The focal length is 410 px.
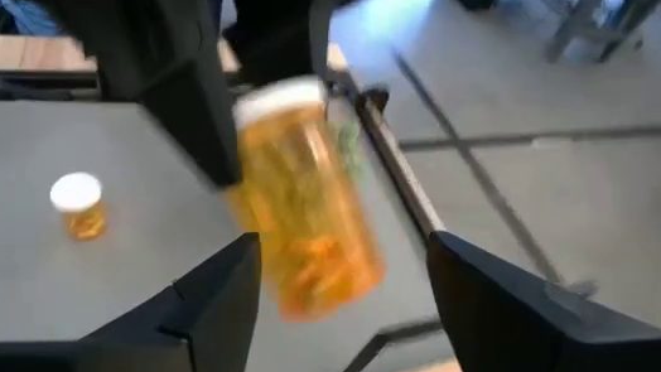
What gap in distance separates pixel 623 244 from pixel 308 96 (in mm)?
2281

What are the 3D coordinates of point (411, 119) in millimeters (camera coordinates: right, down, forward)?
(420, -348, 2165)

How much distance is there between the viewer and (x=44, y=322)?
1.243 ft

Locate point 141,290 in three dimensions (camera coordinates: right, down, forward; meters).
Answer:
(-0.198, 0.110, 0.422)

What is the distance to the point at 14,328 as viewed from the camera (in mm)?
369

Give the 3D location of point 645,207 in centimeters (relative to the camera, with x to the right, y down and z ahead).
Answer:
(161.4, 11.0, 216.4)

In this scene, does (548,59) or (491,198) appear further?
(548,59)

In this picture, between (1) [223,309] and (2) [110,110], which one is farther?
(2) [110,110]

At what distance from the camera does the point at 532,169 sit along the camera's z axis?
7.041 ft

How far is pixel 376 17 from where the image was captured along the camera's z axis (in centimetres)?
283.9

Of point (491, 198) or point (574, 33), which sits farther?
point (574, 33)

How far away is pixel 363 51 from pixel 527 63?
123.4 cm

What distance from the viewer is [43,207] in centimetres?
45.2

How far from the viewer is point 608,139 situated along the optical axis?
251.2 cm

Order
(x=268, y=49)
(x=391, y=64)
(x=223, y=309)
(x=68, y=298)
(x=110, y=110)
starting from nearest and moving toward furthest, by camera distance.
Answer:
(x=223, y=309)
(x=268, y=49)
(x=68, y=298)
(x=110, y=110)
(x=391, y=64)

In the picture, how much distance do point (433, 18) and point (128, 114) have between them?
113.03 inches

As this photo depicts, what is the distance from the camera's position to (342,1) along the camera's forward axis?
184mm

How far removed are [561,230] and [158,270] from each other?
1916 mm

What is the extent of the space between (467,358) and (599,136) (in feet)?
9.549

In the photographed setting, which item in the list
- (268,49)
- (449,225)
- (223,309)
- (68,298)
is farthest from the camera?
(449,225)

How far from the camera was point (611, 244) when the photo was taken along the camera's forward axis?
6.304 ft

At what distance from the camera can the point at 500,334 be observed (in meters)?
0.075

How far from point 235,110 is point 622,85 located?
3680 mm
